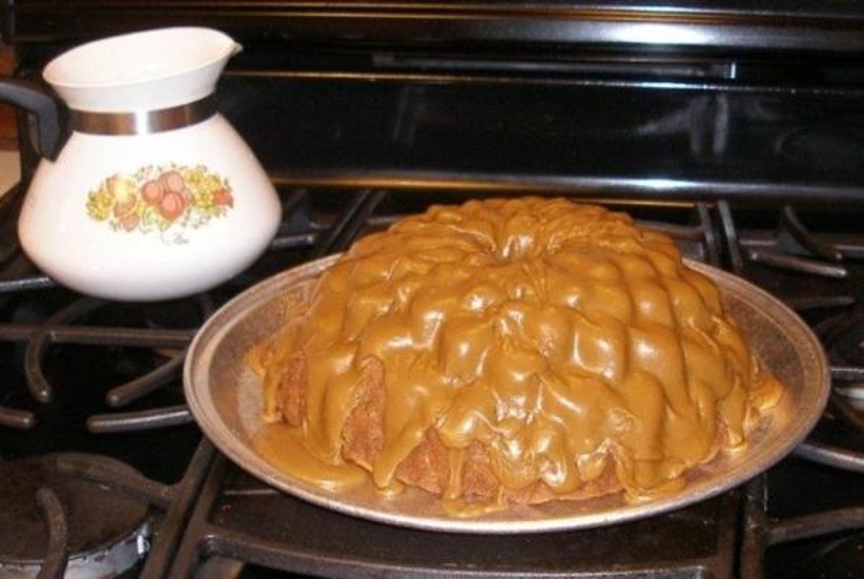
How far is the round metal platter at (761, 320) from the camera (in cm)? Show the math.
Endpoints: (182, 389), (828, 397)
Real span ≈ 33.6 cm
Span in pixels = √((828 - 182)² + (397 - 389)²) = 646 px
Focal length ≈ 1880 px
Distance from the camera = focal length × real span / span in pixels = 1880 × 33.6 / 646 = 97.8 cm
